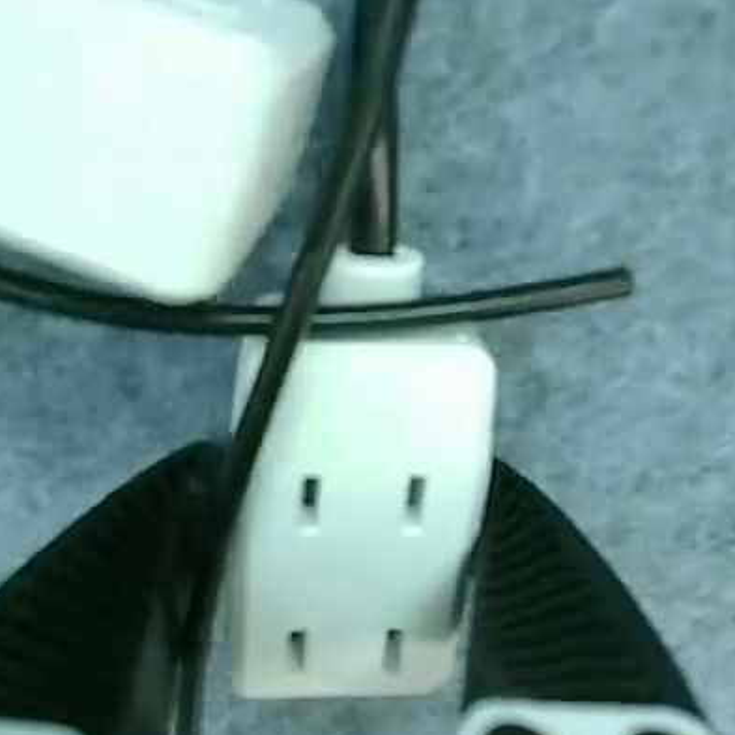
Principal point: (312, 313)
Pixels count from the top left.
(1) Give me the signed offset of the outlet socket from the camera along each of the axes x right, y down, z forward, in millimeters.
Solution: (5, 23, 102)
